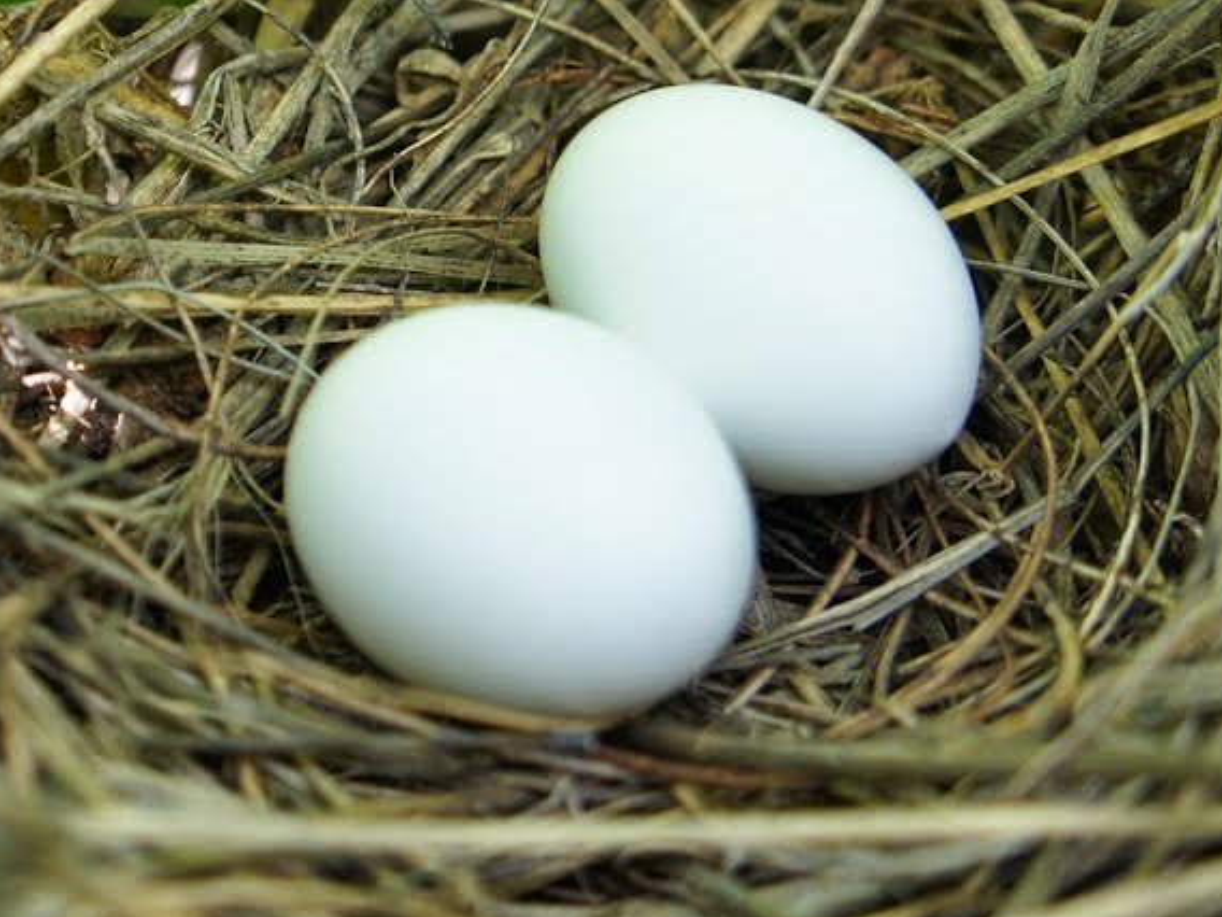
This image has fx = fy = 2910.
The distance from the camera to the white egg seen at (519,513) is 18.0 cm.
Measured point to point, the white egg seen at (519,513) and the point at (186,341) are 3.2 cm apart.
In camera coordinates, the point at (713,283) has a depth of 19.5 cm.
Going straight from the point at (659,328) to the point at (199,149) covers 3.6 cm.
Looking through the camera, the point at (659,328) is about 19.8 cm away.
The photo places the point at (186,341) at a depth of 20.1 cm.
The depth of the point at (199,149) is 20.7 cm.
